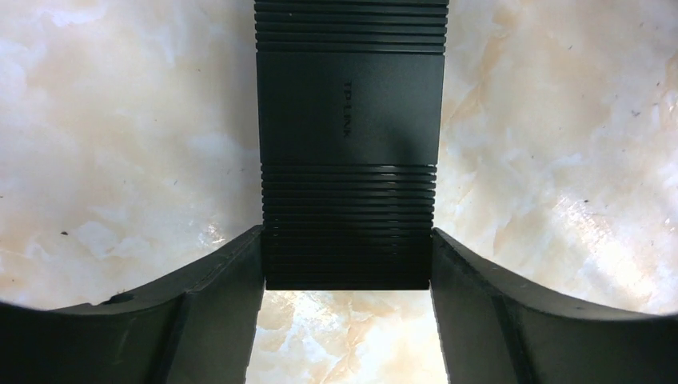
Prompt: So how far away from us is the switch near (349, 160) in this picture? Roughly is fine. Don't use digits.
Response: thirteen centimetres

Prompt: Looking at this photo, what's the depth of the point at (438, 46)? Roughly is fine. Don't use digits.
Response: twelve centimetres

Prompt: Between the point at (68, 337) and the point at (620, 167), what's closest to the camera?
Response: the point at (68, 337)

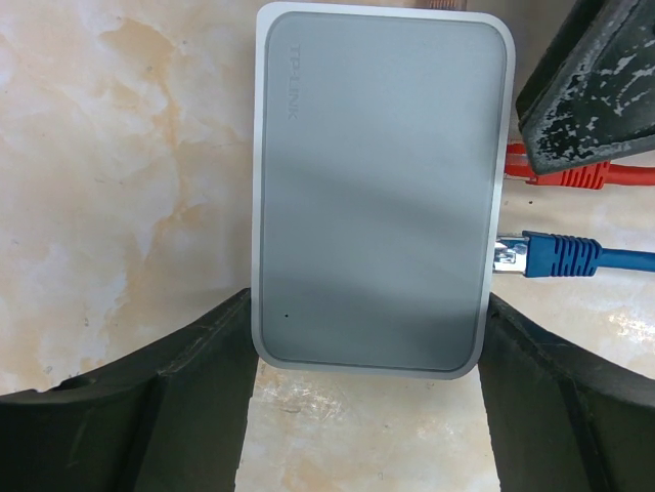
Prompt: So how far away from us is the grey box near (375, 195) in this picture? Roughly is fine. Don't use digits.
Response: twelve centimetres

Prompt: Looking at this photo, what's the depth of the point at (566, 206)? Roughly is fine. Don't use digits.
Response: fifteen centimetres

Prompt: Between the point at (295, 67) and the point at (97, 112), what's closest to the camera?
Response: the point at (295, 67)

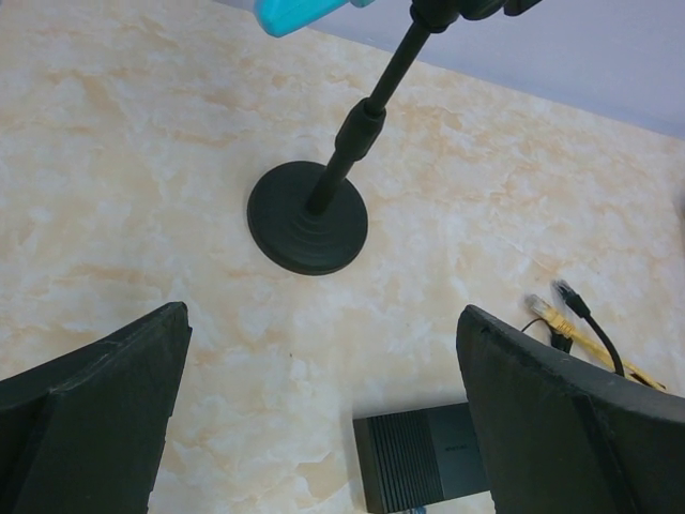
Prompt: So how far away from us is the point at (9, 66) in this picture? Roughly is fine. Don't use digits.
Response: thirty-eight centimetres

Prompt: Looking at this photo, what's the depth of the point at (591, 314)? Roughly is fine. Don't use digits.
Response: forty-nine centimetres

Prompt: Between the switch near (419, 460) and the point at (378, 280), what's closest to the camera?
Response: the switch near (419, 460)

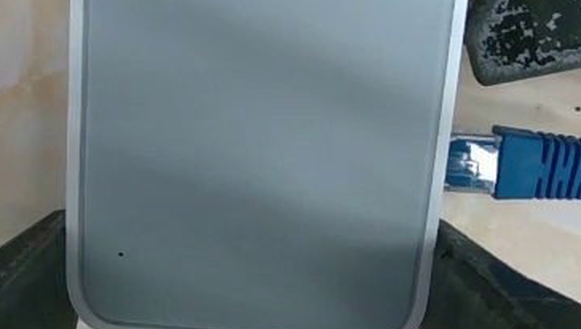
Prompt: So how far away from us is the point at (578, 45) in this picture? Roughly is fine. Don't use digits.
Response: twelve centimetres

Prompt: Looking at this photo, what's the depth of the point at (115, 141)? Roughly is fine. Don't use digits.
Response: twelve centimetres

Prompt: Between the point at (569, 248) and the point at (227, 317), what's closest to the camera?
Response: the point at (227, 317)

